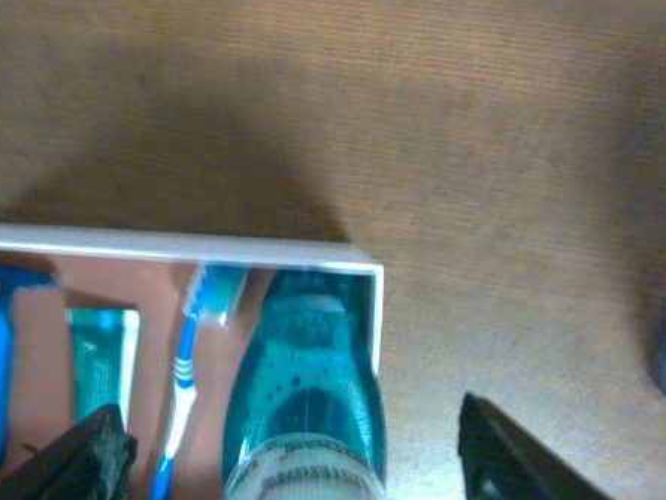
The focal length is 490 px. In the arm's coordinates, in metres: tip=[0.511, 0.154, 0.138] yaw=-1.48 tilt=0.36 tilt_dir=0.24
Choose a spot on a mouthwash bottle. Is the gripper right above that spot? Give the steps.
Mouthwash bottle: pixel (303, 435)
Where the gripper would land: (271, 431)
Error right in the image ≈ 0.006 m
Error up in the image ≈ 0.002 m
Image right, in the arm's axes = (cos(yaw), sin(yaw)) = (cos(-1.48), sin(-1.48)) = (0.091, -0.996)
Image up, in the arm's axes = (-sin(yaw), cos(yaw)) = (0.996, 0.091)
Move = error right · image right + error up · image up = 0.006 · (0.091, -0.996) + 0.002 · (0.996, 0.091) = (0.003, -0.006) m
New position = tip + move = (0.511, 0.154) + (0.003, -0.006) = (0.514, 0.148) m
Length of the move = √(0.003² + (-0.006)²) = 0.007 m
Lined up (within 0.02 m)? 0.007 < 0.02, so yes
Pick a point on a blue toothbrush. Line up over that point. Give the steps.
Blue toothbrush: pixel (218, 282)
Where the gripper would land: (271, 431)
Error right in the image ≈ -0.034 m
Error up in the image ≈ 0.011 m
Image right, in the arm's axes = (cos(yaw), sin(yaw)) = (cos(-1.48), sin(-1.48)) = (0.091, -0.996)
Image up, in the arm's axes = (-sin(yaw), cos(yaw)) = (0.996, 0.091)
Move = error right · image right + error up · image up = -0.034 · (0.091, -0.996) + 0.011 · (0.996, 0.091) = (0.008, 0.035) m
New position = tip + move = (0.511, 0.154) + (0.008, 0.035) = (0.519, 0.189) m
Length of the move = √(0.008² + 0.035²) = 0.036 m
Lined up before moving (within 0.02 m)? 0.036 ≥ 0.02, so no
